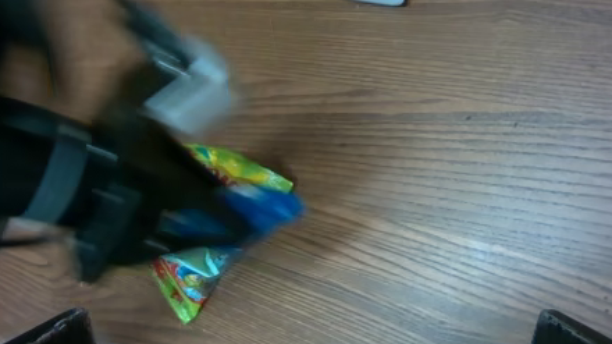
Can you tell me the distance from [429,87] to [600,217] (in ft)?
0.595

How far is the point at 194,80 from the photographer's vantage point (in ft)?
0.787

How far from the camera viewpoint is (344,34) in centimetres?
48.0

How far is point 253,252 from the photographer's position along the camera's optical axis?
18.60 inches

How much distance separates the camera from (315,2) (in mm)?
504

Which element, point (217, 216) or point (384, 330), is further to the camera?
point (384, 330)

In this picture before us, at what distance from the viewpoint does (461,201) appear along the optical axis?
39.6 centimetres

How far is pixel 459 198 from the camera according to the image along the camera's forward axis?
0.397 m

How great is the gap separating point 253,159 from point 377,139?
139mm

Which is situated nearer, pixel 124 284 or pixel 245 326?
pixel 245 326

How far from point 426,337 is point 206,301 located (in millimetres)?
232

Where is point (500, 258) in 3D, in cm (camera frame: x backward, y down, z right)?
(-37.4, 7.2, 16.2)

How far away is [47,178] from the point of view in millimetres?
219

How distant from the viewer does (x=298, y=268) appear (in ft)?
1.471

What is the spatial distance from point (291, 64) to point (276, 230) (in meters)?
0.183

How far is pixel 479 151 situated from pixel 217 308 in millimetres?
306

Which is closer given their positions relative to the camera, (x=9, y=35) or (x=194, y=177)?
(x=9, y=35)

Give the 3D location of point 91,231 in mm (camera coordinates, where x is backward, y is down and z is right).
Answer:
(-234, 31, -111)

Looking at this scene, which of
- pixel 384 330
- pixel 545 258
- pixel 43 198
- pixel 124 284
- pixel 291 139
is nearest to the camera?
pixel 43 198

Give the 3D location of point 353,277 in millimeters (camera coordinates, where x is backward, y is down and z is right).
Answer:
(-423, 99, 45)

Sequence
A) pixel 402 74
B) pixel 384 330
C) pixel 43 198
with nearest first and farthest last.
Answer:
pixel 43 198 → pixel 384 330 → pixel 402 74

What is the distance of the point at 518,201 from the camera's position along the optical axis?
377mm

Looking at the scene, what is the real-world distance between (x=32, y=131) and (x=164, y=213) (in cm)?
7.5
